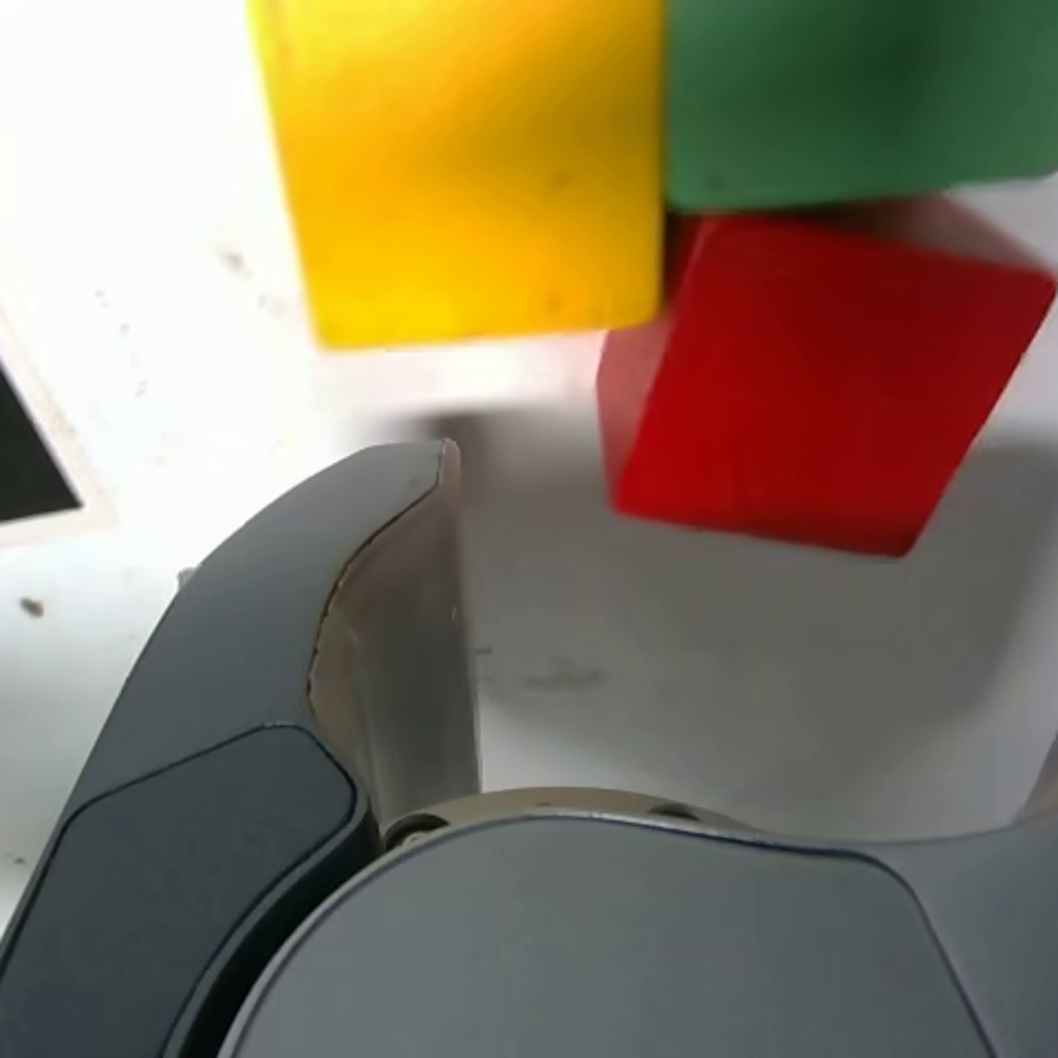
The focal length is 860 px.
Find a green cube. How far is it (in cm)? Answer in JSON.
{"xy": [876, 91], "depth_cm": 8.1}
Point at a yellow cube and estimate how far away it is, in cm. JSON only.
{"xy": [468, 155], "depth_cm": 8.8}
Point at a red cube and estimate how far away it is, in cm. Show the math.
Location: (821, 375)
Edge pixels: (659, 357), (983, 422)
Size in pixels = √((983 − 659)² + (422 − 357)²) = 330 px
True size ≈ 3.8 cm
Distance = focal length × true size ÷ size in pixels = 860 × 3.8 ÷ 330 = 9.9 cm
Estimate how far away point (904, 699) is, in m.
0.18
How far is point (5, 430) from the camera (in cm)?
16.0
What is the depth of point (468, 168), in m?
0.09
